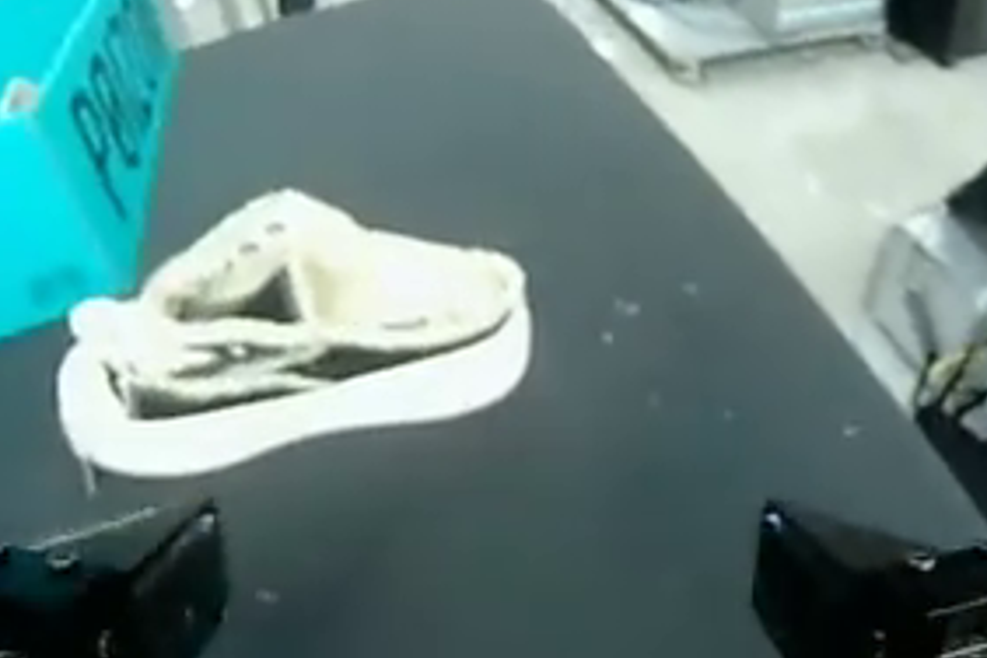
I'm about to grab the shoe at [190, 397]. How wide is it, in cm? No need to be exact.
12 cm
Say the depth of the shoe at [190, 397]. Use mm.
336 mm
